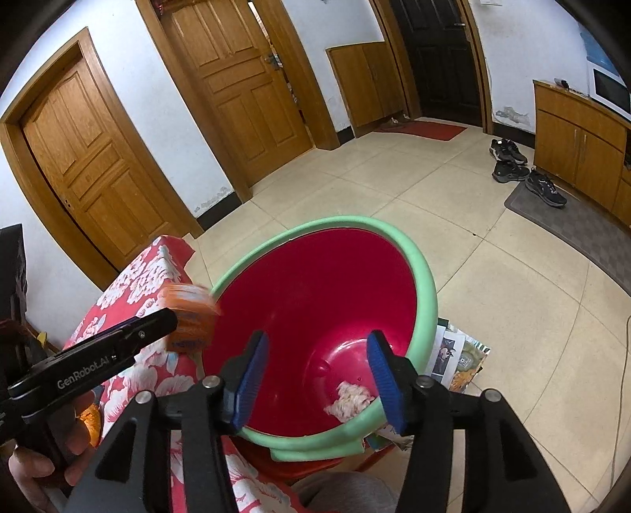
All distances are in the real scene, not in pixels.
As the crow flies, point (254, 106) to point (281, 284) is 1.92 meters.
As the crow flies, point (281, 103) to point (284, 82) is 0.21 meters.
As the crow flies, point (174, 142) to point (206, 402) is 1.72 meters.
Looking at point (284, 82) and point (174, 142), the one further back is point (284, 82).
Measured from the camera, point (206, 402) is 0.06 meters away.
